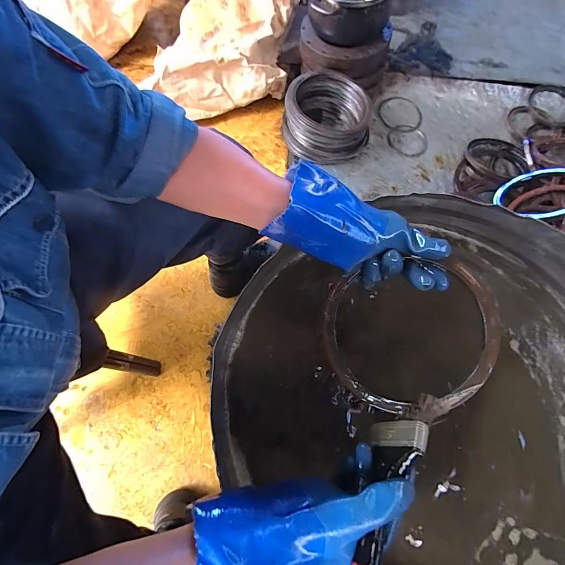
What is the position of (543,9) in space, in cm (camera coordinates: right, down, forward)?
(97.0, -101.4, 123.1)

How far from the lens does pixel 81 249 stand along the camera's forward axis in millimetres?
433

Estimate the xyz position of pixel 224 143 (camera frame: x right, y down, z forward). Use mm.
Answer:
(-62, -147, 351)

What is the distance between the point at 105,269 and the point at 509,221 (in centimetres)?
57.7

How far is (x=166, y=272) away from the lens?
0.849m

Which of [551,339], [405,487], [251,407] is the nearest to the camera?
[405,487]

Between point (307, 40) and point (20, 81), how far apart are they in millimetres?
915

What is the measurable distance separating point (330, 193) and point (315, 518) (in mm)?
305

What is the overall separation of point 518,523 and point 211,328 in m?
0.634

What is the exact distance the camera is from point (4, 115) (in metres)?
0.205

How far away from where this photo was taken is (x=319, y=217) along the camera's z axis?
33.3cm

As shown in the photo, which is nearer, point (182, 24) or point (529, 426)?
point (529, 426)

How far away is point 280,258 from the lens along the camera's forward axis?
47.6cm

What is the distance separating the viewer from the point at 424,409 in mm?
364

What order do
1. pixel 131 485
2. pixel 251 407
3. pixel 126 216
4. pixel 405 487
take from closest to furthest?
1. pixel 405 487
2. pixel 126 216
3. pixel 251 407
4. pixel 131 485

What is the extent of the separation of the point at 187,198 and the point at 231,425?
29.9cm

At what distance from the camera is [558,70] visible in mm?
1177

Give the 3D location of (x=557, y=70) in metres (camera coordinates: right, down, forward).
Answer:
(0.972, -0.752, 1.174)

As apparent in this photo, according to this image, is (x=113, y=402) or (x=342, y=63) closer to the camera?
(x=113, y=402)

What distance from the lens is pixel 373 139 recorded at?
976 mm

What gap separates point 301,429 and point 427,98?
1.050 metres

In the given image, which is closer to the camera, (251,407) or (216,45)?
(251,407)

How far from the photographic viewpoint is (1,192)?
0.226 metres
